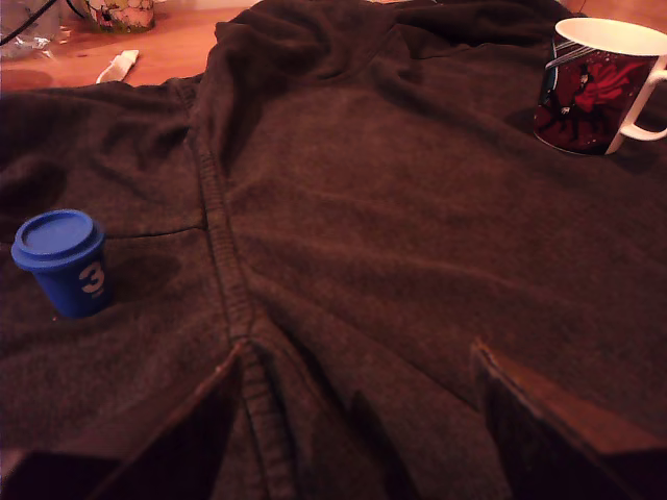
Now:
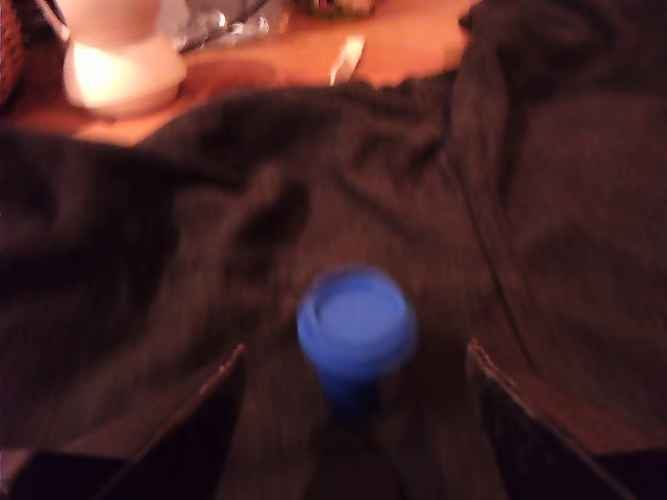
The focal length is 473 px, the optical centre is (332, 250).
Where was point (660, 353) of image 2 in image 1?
[304, 249]
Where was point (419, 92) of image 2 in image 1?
[174, 90]
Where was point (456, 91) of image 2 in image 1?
[200, 88]
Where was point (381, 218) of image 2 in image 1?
[126, 187]
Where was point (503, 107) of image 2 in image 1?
[231, 99]
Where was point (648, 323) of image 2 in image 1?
[303, 233]
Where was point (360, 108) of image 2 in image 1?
[112, 104]
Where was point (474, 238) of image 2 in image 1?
[197, 193]
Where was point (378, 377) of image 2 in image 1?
[72, 272]
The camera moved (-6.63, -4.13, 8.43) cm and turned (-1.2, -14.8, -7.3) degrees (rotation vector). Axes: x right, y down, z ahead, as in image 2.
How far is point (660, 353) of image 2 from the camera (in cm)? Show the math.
Match in image 1: (304, 249)
Lens distortion: small
Corrected for the turn = (304, 249) rotated by (1.2, 14.8, 7.3) degrees = (428, 243)
Parallax in x = 428 - 660 = -232 px
Pixels from centre = 428 - 332 = 96 px
Depth = (focal length * move right - pixels from centre * move ahead) / parallax = (473 * (-6.63) - 96 * 8.43) / (-232) = (-3135.99 - 809.28) / (-232) = -3945.27 / (-232) = 17.0 cm
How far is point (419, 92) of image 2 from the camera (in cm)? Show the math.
Match in image 1: (174, 90)
Lens distortion: small
Corrected for the turn = (174, 90) rotated by (1.2, 14.8, 7.3) degrees = (322, 76)
Parallax in x = 322 - 419 = -97 px
Pixels from centre = 322 - 332 = -10 px
Depth = (focal length * move right - pixels from centre * move ahead) / parallax = (473 * (-6.63) - (-10) * 8.43) / (-97) = (-3135.99 - (-84.3)) / (-97) = -3051.69 / (-97) = 31.5 cm
